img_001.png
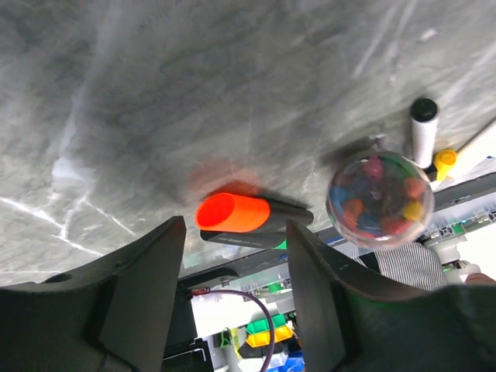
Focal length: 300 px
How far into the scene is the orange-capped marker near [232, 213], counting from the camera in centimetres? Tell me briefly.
It's roughly 14.2 centimetres from the lens.
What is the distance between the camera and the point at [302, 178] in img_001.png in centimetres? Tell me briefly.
I'd say 16.8 centimetres.
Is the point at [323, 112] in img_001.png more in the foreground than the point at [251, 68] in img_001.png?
no
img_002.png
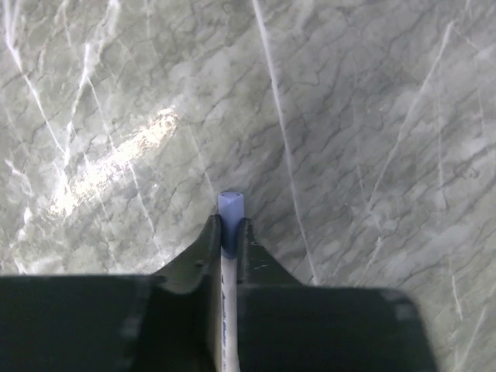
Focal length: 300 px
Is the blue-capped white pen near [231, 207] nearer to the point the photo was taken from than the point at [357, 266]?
yes
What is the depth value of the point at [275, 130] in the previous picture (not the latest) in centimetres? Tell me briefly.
Roughly 11.4 centimetres.
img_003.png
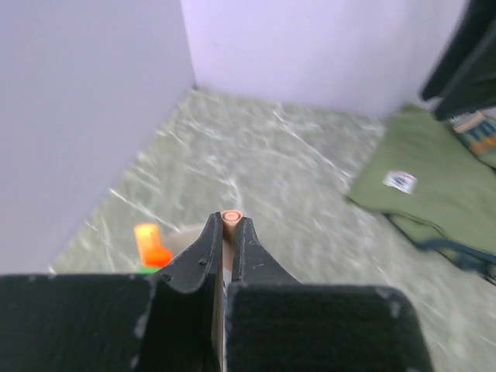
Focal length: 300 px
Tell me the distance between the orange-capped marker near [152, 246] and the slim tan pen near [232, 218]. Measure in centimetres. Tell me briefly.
approx 18.9 centimetres
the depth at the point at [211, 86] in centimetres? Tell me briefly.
It's about 73.2 centimetres away.
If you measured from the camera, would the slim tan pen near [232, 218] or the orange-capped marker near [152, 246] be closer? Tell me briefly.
Pretty sure it's the slim tan pen.
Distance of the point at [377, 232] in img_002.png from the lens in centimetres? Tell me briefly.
15.9 centimetres.
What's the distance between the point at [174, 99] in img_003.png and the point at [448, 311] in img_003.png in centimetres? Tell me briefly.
Roughly 60.7 centimetres.
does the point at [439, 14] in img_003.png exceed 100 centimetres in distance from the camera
no
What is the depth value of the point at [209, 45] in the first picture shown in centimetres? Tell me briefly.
7.1 centimetres or so.
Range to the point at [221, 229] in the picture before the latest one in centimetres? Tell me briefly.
Close to 12.2 centimetres.
